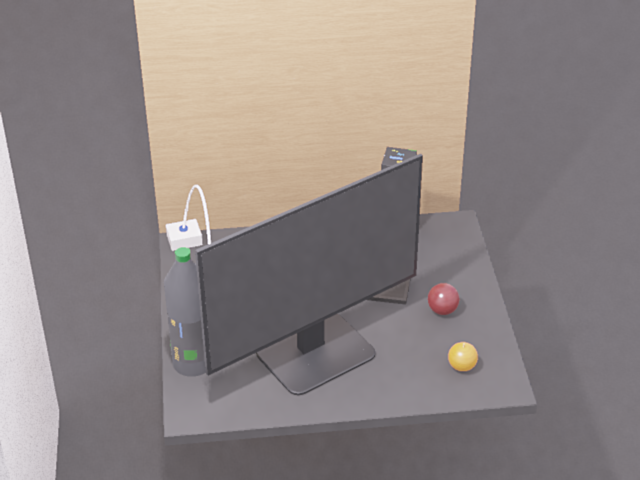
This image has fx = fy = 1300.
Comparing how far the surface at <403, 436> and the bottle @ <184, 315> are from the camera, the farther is the surface at <403, 436>.
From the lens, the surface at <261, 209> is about 3.38 metres away.
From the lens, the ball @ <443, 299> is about 2.85 metres away.
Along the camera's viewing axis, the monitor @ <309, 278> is 2.65 metres out.
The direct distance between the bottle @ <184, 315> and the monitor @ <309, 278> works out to 0.27 metres.
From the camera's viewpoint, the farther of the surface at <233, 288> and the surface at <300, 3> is the surface at <300, 3>.
